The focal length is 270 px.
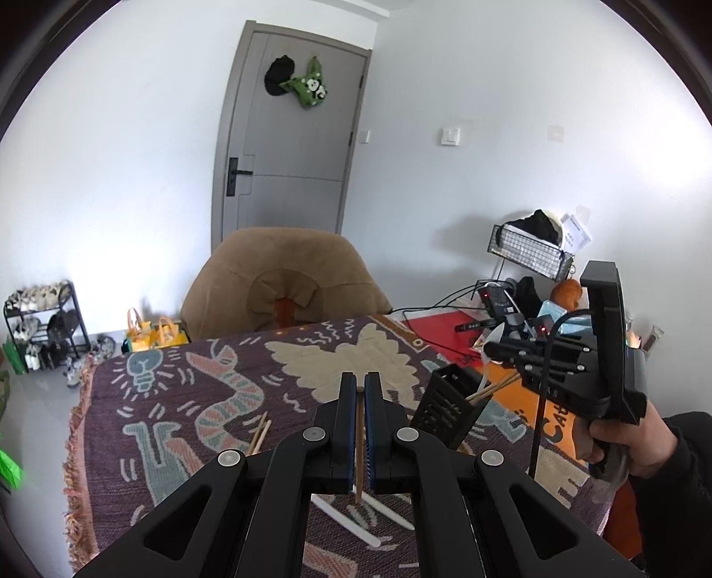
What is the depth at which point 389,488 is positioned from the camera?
2.58 inches

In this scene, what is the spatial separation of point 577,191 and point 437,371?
791 mm

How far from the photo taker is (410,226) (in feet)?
4.26

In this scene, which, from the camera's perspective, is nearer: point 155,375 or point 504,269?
point 155,375

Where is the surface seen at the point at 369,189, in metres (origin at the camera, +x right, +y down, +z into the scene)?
(0.068, -0.718, 1.537)

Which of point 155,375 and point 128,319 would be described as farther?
point 128,319

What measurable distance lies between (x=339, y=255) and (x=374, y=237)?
86.9cm

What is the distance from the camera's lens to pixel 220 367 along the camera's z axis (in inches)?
16.92

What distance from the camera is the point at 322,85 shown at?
1.23 metres

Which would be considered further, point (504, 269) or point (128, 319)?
point (128, 319)

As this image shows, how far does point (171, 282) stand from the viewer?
1414 millimetres

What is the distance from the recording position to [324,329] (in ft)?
1.97

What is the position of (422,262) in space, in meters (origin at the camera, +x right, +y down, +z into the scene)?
(0.306, -0.223, 1.262)

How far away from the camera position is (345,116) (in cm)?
147.0

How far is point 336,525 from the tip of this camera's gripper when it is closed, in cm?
23.3

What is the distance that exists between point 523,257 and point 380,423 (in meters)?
0.79

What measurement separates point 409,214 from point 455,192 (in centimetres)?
30.2

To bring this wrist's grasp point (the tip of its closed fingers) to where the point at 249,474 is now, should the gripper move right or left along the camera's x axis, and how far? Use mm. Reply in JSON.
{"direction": "left", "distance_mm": 30}

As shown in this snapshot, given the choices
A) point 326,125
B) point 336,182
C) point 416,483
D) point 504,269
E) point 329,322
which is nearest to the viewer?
point 416,483

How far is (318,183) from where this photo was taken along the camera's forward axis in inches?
64.41

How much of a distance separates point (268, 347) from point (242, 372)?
0.09 metres

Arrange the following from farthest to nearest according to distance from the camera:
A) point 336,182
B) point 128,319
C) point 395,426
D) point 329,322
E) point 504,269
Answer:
point 336,182 > point 128,319 > point 504,269 > point 329,322 > point 395,426

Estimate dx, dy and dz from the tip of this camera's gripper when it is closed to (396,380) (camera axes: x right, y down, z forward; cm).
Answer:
(6.9, 9.5, 35.1)

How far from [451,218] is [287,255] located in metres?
0.72

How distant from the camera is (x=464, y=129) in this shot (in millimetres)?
912

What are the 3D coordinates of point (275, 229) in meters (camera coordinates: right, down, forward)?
(-0.239, -0.232, 0.747)

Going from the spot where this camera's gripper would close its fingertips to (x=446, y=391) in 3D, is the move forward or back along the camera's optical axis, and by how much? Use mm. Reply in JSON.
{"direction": "forward", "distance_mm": 179}
